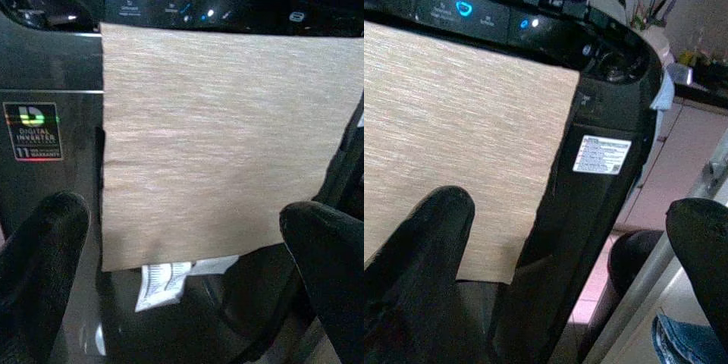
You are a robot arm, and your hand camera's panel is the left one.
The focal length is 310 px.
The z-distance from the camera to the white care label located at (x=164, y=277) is 0.419 m.
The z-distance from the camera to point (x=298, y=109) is 0.350 m.
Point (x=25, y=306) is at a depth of 0.059 m.
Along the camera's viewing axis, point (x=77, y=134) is 0.280 m out.
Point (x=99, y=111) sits 0.272 m from the camera.
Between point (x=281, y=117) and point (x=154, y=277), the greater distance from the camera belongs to point (x=154, y=277).
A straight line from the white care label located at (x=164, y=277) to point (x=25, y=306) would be 0.374 m long.
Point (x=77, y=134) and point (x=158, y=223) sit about 0.143 m from each other.
